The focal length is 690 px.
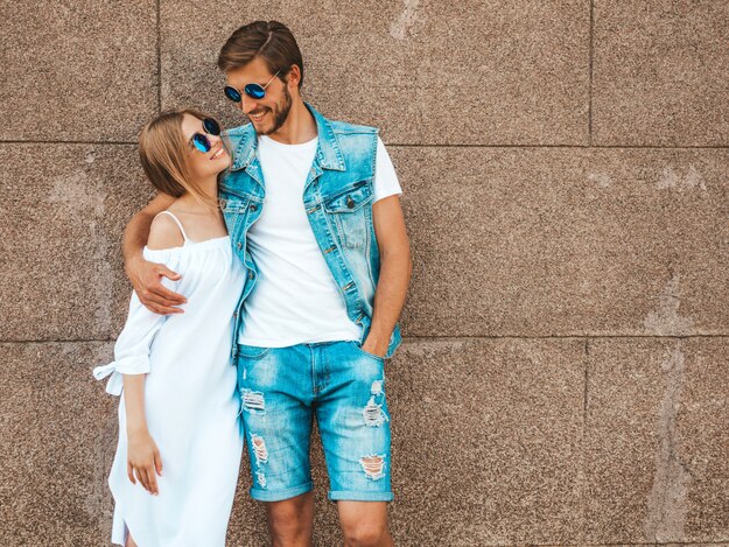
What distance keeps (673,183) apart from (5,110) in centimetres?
325

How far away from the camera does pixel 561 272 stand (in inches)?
133

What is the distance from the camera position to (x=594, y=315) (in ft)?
11.2

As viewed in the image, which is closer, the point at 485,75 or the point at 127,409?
the point at 127,409

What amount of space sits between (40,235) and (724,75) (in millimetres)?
3442

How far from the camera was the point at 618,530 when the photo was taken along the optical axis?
3.45 meters

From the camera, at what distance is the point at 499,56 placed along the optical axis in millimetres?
3344

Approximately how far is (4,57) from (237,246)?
1652 mm

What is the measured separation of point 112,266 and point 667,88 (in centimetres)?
286

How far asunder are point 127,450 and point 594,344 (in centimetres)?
222

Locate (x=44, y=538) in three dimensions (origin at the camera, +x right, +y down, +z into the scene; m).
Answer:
(-1.54, 1.27, 3.30)

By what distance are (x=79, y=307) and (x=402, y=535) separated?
75.8 inches

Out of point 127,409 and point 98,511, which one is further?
point 98,511

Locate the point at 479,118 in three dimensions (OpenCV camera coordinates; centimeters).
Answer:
(56, -76, 335)

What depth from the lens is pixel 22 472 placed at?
327 cm

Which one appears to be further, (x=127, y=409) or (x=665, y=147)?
(x=665, y=147)

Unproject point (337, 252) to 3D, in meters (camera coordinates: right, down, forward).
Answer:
(-0.10, -0.08, 2.54)

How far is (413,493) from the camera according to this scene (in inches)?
133

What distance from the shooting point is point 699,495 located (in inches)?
137

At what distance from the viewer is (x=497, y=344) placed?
337 cm

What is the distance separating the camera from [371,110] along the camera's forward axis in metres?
3.31
